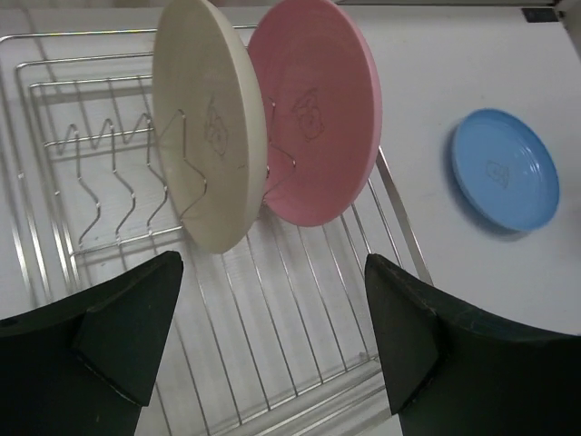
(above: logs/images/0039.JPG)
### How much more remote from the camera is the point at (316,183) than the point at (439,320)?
9.6in.

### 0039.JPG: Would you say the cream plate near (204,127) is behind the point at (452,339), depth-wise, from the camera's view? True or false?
True.

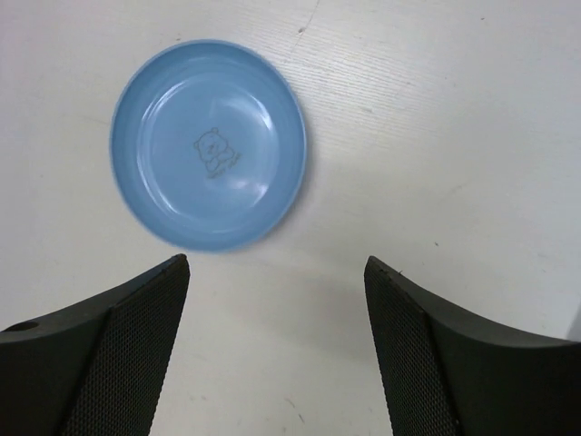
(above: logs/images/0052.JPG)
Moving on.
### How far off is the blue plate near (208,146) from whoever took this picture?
14.1in.

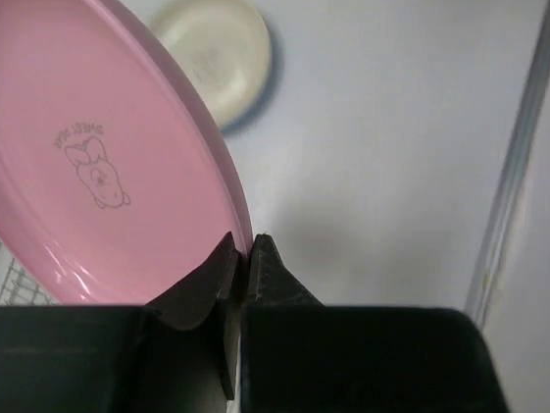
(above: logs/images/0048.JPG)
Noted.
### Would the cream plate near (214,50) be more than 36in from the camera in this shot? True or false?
False.

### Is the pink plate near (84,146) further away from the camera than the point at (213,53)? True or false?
False.

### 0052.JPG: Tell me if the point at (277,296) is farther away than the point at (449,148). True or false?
True.

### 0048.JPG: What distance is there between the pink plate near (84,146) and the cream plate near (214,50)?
16.6in.

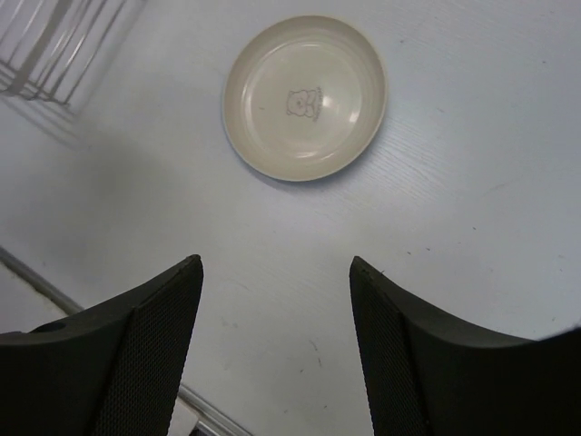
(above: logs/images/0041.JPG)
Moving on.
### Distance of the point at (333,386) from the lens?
17.1in.

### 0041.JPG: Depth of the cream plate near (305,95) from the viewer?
17.7in.

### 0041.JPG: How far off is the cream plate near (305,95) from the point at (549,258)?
13.4in.

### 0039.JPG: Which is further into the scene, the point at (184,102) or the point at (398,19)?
The point at (398,19).

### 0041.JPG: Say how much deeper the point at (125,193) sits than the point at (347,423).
2.6in.

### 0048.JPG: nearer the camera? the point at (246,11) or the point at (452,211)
The point at (452,211).

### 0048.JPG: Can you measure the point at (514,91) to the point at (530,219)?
5.8in.

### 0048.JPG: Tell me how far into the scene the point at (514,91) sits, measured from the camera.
17.4in.

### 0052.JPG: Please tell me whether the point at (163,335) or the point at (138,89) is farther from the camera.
The point at (138,89).

